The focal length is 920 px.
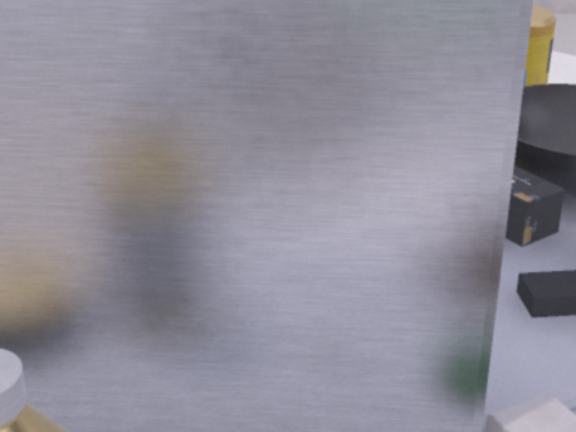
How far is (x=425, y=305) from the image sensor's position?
455mm

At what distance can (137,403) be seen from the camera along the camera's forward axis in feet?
1.634

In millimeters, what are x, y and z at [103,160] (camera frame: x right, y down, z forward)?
(-86, -26, 431)

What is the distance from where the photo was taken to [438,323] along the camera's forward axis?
459 mm

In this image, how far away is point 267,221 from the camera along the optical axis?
439 millimetres

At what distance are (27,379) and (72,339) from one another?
0.128ft

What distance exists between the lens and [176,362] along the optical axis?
1.585 ft

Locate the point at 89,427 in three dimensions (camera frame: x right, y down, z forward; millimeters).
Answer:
(-108, 115, 509)

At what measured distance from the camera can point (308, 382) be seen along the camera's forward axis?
0.482 meters

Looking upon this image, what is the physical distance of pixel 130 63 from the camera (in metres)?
0.407

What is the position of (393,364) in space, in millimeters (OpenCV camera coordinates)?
(53, 75, 473)

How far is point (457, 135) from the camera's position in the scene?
1.349ft

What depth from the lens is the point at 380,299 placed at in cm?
45.5
